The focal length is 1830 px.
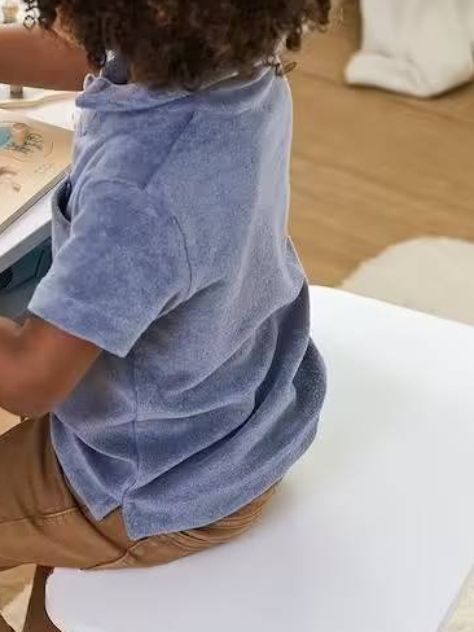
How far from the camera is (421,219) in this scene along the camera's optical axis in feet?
8.10

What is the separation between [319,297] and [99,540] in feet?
1.21

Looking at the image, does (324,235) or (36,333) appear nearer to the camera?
(36,333)

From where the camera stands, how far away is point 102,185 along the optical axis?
120 centimetres

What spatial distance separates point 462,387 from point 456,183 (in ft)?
3.43

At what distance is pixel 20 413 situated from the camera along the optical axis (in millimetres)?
1250

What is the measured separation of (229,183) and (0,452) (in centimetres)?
32

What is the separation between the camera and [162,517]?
135 cm

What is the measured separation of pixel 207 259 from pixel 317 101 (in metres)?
1.52

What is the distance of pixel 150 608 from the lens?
4.35 feet

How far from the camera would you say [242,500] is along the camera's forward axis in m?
1.37

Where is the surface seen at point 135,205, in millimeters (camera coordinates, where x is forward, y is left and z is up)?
(1191, 66, 72)

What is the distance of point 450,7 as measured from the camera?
279 centimetres

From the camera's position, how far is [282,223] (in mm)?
1341

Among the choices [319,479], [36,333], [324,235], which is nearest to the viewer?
[36,333]

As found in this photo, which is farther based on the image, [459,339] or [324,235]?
[324,235]

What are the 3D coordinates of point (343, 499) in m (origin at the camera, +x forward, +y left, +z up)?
(1.43, -0.08, -0.14)

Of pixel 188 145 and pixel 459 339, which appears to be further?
pixel 459 339

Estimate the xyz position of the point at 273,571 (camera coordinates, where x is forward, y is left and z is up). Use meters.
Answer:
(1.35, -0.03, -0.19)

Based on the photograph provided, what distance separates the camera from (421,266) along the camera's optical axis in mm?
2354

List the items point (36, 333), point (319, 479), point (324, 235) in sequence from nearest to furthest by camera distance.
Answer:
1. point (36, 333)
2. point (319, 479)
3. point (324, 235)

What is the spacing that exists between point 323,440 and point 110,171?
0.37 m

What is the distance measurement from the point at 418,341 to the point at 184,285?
0.43 m
